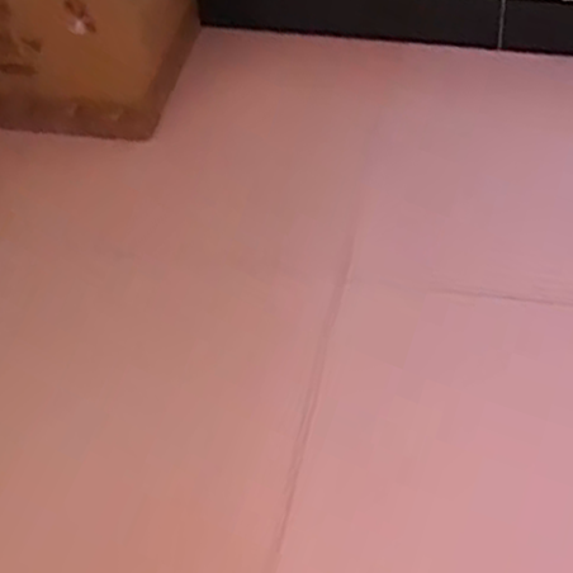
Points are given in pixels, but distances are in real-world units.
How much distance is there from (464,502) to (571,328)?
0.966ft

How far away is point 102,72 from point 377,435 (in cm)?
76.0

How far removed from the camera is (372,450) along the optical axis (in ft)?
4.54

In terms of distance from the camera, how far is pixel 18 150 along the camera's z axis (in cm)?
176.8

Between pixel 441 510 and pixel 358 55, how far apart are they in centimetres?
90.0

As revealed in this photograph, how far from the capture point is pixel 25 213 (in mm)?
1718

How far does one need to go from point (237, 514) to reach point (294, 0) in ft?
3.24

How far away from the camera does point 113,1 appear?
1575mm

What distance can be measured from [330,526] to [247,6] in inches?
39.92

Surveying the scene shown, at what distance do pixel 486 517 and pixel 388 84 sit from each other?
860 millimetres

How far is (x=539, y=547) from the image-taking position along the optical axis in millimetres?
1339

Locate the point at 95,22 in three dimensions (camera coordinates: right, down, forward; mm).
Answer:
(-296, -414, 1602)

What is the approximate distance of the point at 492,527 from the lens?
1.36 metres

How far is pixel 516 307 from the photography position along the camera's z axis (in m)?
1.45

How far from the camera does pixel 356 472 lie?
137.5 centimetres

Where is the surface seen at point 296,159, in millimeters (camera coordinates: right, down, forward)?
(19, -234, 1840)

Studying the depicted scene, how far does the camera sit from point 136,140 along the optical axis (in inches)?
70.52

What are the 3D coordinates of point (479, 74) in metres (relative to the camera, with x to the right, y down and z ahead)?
(0.361, -0.397, 1.837)
